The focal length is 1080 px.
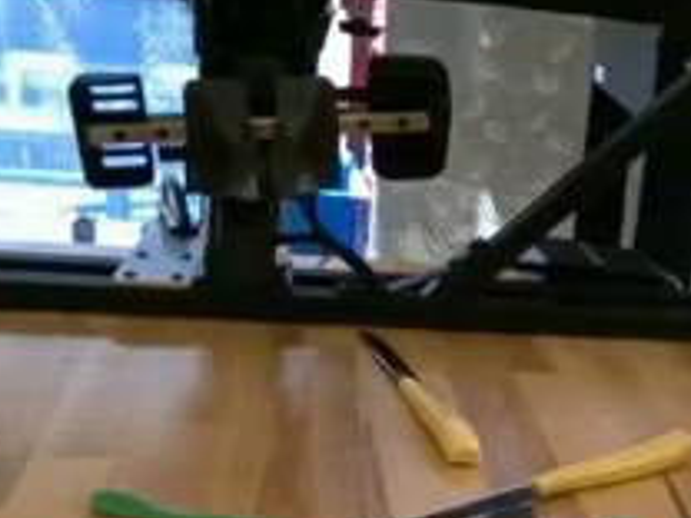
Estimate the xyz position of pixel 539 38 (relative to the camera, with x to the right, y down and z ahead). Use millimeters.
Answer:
(268, -299, 1477)

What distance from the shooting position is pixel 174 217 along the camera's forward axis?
820 mm

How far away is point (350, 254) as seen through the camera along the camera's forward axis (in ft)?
2.588

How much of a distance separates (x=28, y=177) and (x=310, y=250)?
2.455 m

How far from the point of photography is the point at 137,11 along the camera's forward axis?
3.017 metres

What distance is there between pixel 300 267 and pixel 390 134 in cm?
26.7

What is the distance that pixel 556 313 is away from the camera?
772 mm

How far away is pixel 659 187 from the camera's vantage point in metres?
0.967

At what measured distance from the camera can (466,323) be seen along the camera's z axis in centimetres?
77.7

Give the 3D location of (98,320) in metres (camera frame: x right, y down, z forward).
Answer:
(-0.158, 0.042, 0.744)

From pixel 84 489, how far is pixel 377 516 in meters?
0.135

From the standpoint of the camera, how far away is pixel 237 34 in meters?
0.584

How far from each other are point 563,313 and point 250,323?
0.724ft

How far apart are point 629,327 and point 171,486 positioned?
38.9 centimetres

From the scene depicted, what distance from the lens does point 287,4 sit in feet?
1.908

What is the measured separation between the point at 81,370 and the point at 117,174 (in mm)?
130

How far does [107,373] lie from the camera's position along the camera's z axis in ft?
2.147

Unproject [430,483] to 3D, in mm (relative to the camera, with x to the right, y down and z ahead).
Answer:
(43, 112, 534)
